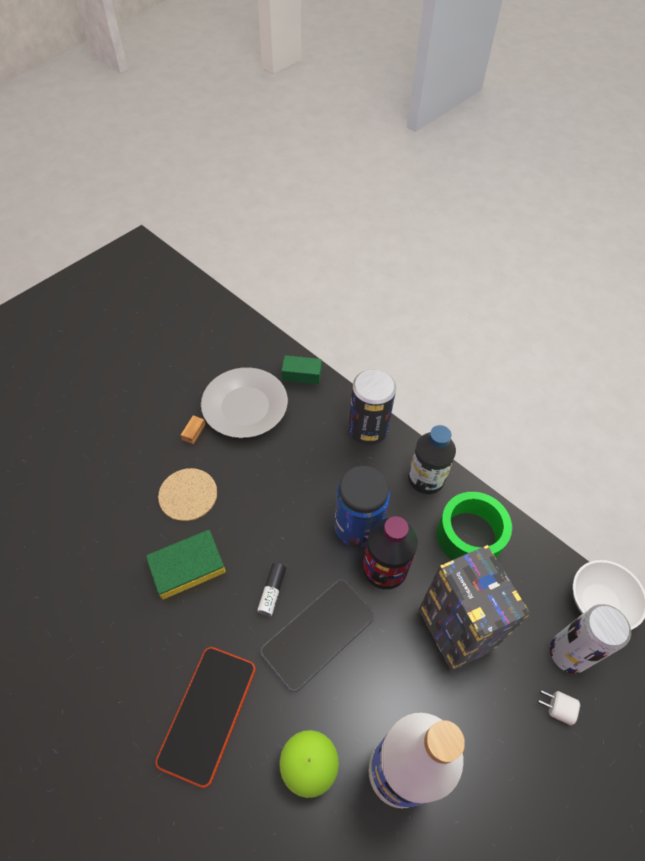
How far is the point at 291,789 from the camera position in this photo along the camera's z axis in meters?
0.697

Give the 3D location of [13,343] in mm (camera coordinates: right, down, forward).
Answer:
(-560, -157, 1107)

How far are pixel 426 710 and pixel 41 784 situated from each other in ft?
1.563

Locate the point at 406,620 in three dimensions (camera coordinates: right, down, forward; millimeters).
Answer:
(116, 263, 846)

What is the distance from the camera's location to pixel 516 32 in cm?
341.3

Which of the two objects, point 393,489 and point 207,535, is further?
point 393,489

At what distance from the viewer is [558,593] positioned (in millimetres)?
871

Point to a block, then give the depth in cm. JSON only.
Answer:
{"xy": [192, 430], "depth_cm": 99.2}

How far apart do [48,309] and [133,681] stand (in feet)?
2.348

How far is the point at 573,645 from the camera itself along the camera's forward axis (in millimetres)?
753

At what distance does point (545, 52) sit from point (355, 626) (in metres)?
3.562

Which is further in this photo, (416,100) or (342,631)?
(416,100)

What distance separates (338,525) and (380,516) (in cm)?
7.9

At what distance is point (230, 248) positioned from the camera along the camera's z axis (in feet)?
7.852

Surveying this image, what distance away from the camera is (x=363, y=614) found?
841mm

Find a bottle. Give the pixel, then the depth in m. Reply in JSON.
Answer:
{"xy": [432, 461], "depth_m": 0.878}

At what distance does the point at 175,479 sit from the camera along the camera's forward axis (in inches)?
37.63

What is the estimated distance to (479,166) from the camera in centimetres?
271.6

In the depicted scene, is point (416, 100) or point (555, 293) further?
point (416, 100)
